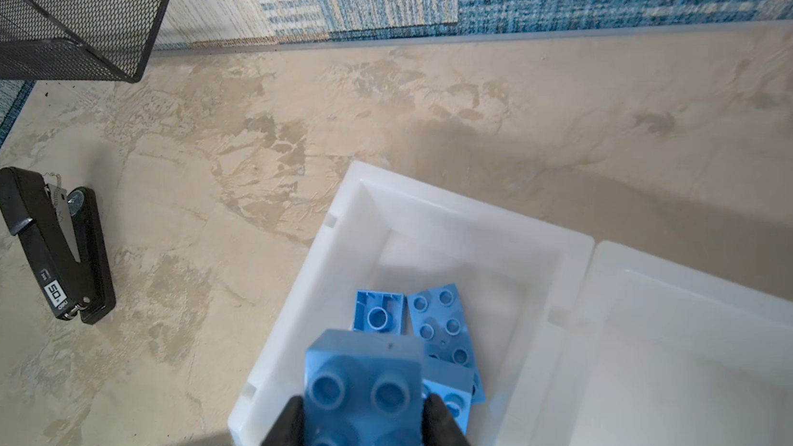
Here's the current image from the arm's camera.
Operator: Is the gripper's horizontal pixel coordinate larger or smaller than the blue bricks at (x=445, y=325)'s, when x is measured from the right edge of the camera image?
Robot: larger
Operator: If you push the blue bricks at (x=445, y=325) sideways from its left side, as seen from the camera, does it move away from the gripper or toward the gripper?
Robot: away from the gripper
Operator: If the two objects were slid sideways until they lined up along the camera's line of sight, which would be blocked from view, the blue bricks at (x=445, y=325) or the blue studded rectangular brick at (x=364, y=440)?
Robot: the blue bricks
